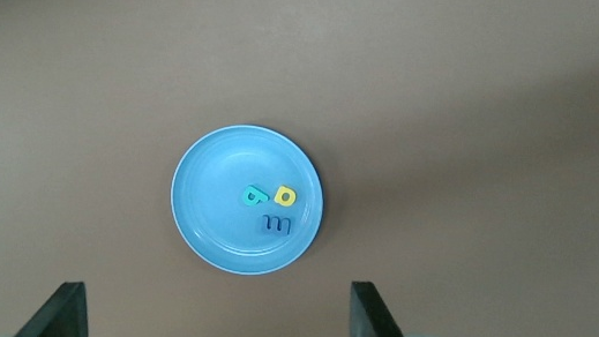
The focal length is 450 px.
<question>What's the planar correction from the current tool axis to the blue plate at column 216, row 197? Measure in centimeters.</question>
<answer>left by 3.3cm, down by 7.6cm</answer>
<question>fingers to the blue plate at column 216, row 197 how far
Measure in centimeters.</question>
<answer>43.8cm</answer>
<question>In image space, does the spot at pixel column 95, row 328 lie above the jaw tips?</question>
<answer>no</answer>
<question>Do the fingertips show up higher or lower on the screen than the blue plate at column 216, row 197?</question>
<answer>lower</answer>
